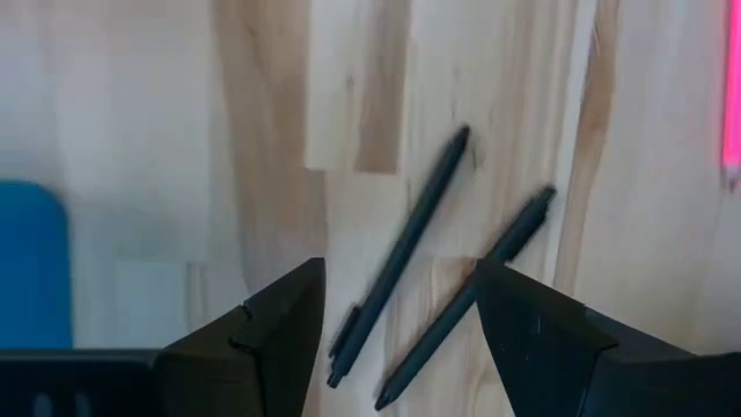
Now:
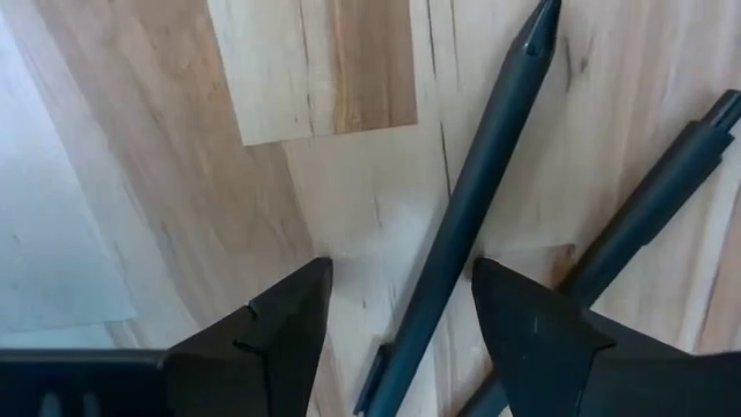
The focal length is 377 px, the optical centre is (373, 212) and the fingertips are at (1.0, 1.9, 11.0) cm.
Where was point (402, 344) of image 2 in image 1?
[366, 309]
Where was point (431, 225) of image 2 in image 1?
[396, 234]
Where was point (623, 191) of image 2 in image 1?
[500, 231]
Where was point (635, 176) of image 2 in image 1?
[506, 223]
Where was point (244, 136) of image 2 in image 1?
[306, 162]
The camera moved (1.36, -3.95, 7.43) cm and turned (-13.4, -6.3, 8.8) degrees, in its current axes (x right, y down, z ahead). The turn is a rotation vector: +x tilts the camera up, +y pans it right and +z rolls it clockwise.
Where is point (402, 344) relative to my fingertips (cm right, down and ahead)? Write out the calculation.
In image 1: (366, 309)
Lens distortion: small
Corrected for the turn = (366, 309) rotated by (13.4, 6.3, -8.8) degrees = (415, 216)
Parallax in y = 216 - 344 = -128 px
Pixels from centre = 216 - 212 = 4 px
Depth = (focal length × move down - pixels from centre × move ahead) / parallax = (377 × (-3.95) - 4 × 7.43) / (-128) = (-1489.15 - 29.72) / (-128) = -1518.87 / (-128) = 11.9 cm
Right of the camera = (x - centre x) × depth / focal length = (402 - 373) × 11.9 / 377 = 0.9 cm
Down from the camera = (y - centre y) × depth / focal length = (344 - 212) × 11.9 / 377 = 4.2 cm
Offset = (right, down, depth) - fingertips = (0.9, 4.2, 11.9) - (1.0, 1.9, 11.0) = (-0.1, 2.3, 0.9) cm
Between the fingers? no
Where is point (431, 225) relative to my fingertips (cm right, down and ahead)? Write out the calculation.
In image 1: (396, 234)
Lens distortion: small
Corrected for the turn = (396, 234) rotated by (13.4, 6.3, -8.8) degrees = (435, 138)
Parallax in y = 138 - 225 = -87 px
Pixels from centre = 138 - 212 = -74 px
Depth = (focal length × move down - pixels from centre × move ahead) / parallax = (377 × (-3.95) - (-74) × 7.43) / (-87) = (-1489.15 - (-549.82)) / (-87) = -939.33 / (-87) = 10.8 cm
Right of the camera = (x - centre x) × depth / focal length = (431 - 373) × 10.8 / 377 = 1.7 cm
Down from the camera = (y - centre y) × depth / focal length = (225 - 212) × 10.8 / 377 = 0.4 cm
Offset = (right, down, depth) - fingertips = (1.7, 0.4, 10.8) - (1.0, 1.9, 11.0) = (0.7, -1.5, -0.2) cm
Between the fingers? maybe
